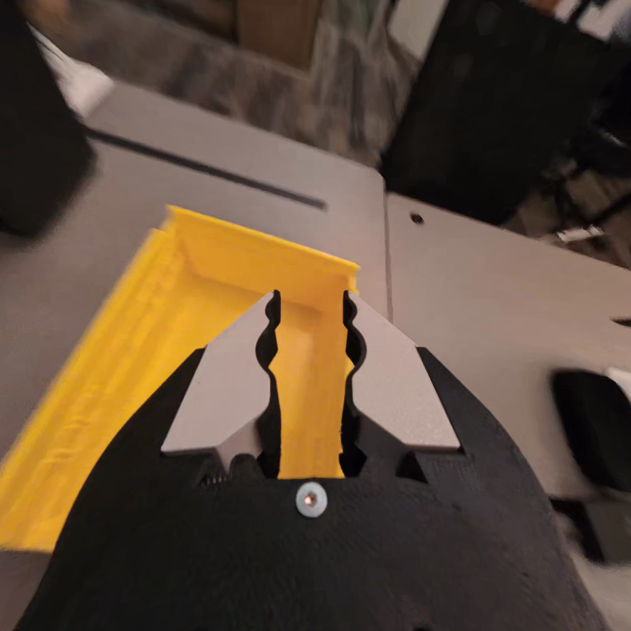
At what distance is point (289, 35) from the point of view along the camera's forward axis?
2043 mm

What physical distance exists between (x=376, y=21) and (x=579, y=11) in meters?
2.101

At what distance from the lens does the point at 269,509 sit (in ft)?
0.160

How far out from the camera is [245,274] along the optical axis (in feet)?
1.141

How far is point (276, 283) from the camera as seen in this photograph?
355 millimetres

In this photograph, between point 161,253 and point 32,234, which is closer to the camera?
point 161,253

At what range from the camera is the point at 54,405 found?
0.182 meters

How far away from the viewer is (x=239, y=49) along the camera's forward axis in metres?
2.173

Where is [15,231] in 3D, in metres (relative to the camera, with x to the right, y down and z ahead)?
(-0.350, -0.098, 0.309)

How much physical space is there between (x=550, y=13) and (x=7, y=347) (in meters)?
1.032

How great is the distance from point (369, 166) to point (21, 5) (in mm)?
1906

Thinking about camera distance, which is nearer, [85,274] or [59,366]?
[59,366]

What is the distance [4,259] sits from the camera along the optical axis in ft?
1.008

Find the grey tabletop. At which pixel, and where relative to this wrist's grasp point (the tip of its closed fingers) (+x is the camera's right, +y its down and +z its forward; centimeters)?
[239,150], offset (-14.4, -30.1, 35.0)

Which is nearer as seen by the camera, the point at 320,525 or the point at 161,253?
the point at 320,525

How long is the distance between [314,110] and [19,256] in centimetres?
231.6

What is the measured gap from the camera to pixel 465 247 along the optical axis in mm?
607

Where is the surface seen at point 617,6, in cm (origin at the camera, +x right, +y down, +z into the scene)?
(197.4, -201.9, 173.1)
